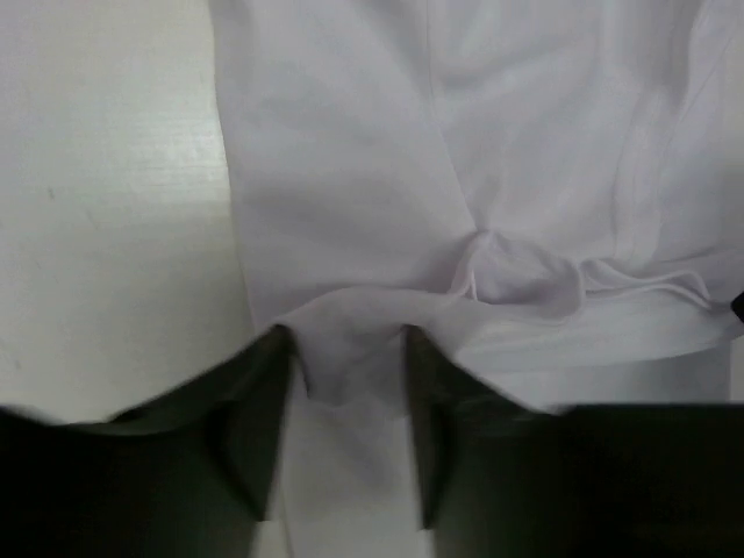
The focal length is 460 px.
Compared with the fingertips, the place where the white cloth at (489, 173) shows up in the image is higher.
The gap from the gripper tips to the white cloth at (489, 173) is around 8.6 centimetres.
